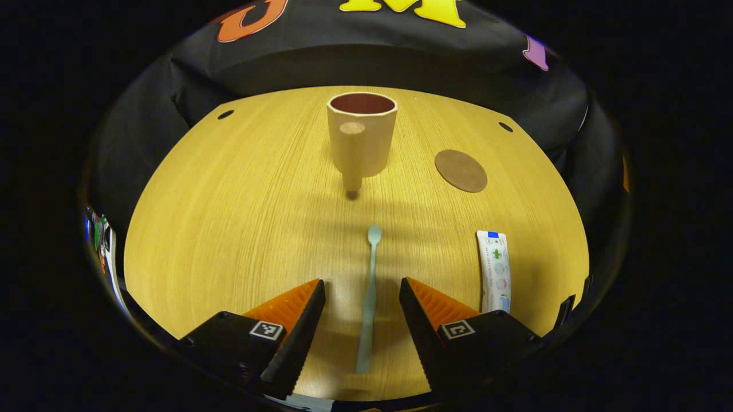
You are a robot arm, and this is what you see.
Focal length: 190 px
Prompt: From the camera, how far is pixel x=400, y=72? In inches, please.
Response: 14 in

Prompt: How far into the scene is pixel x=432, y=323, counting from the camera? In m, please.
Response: 0.08 m

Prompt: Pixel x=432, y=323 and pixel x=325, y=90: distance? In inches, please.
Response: 21 in

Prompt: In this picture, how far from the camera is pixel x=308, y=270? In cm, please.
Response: 15 cm

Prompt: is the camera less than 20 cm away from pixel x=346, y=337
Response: yes

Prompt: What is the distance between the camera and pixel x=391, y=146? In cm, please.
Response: 25 cm

